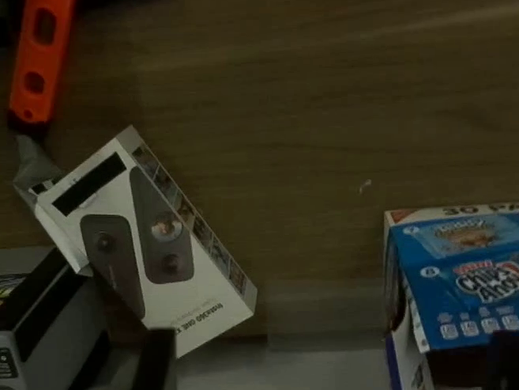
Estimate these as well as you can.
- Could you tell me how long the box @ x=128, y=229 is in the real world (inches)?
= 8.9
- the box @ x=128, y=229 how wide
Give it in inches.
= 4.8
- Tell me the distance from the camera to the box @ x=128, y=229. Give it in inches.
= 23.3
